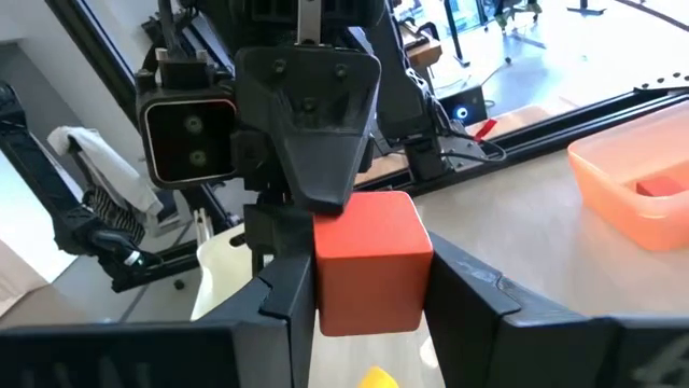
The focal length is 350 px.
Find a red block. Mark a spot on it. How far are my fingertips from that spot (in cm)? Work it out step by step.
Where the fingertips would meet: at (376, 249), depth ≈ 10.9 cm
Red block: at (374, 248), depth ≈ 8.6 cm
Forward = object depth - fingertip depth = 8.6 - 10.9 = -2.3 cm
Right of the fingertips ≈ -0.3 cm
Down from the fingertips ≈ -0.4 cm
Total distance = √(forward² + right² + down²) = √((-2.3)² + (-0.3)² + (-0.4)²) = 2.4 cm
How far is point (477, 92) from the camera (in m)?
1.854
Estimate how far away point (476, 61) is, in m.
3.468
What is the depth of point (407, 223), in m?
0.094
